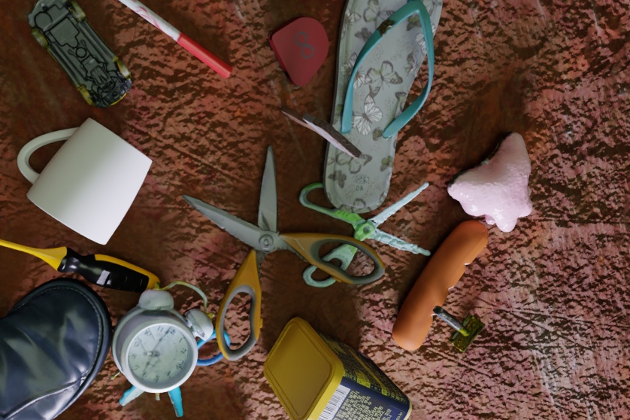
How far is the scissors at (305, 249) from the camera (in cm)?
71.1
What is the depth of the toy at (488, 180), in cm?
75.1
